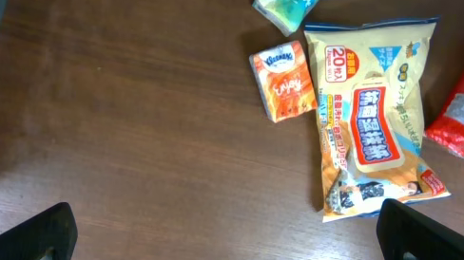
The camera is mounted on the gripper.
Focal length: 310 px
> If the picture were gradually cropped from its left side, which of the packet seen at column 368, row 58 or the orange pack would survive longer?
the packet
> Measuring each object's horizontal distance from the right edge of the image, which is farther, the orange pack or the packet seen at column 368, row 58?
the orange pack
